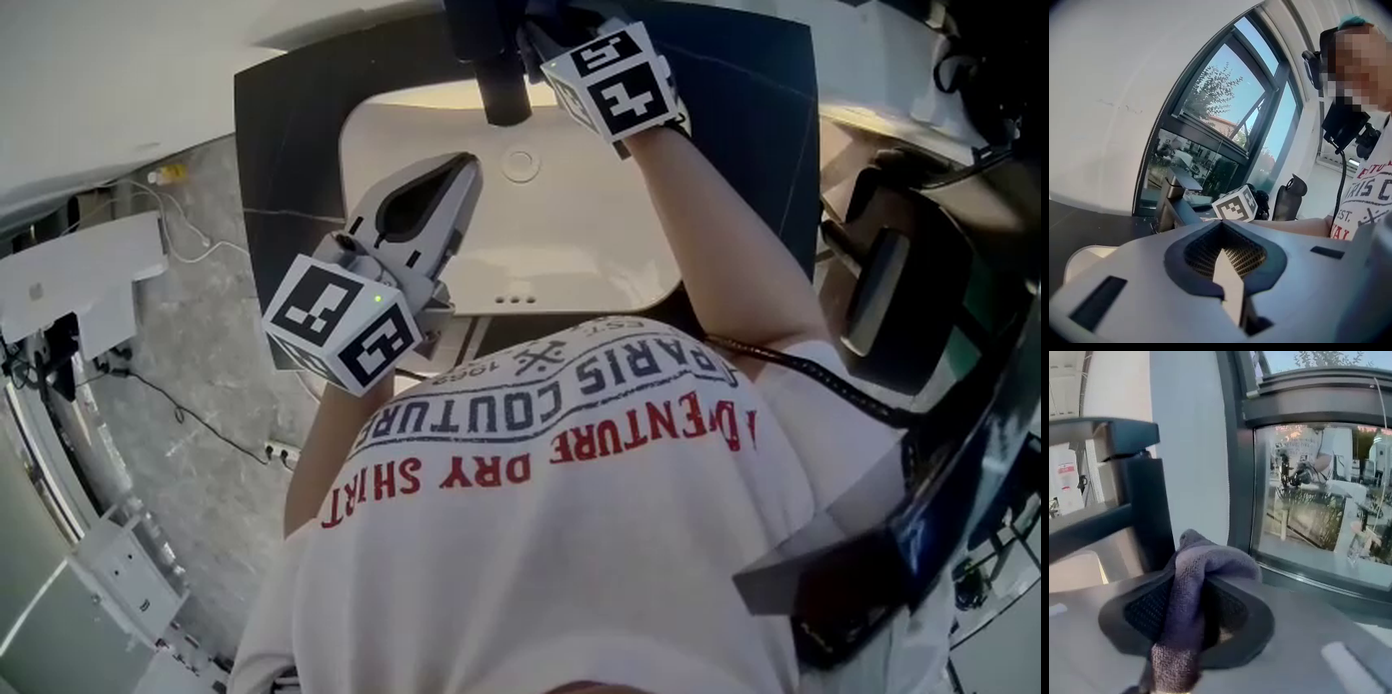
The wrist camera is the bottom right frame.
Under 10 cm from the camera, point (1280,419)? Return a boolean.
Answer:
false
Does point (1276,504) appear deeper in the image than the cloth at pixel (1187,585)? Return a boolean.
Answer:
true
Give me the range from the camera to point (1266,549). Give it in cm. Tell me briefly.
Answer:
The z-distance from the camera to point (1266,549) is 61.6 cm.
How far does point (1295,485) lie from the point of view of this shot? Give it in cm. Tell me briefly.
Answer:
From the viewpoint of this photo, point (1295,485) is 45.2 cm away.
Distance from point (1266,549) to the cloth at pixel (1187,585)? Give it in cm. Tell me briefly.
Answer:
Measured point to point, the cloth at pixel (1187,585) and point (1266,549) are 58.4 cm apart.
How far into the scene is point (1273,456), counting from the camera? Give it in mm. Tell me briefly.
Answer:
Point (1273,456) appears at a camera distance of 445 mm.
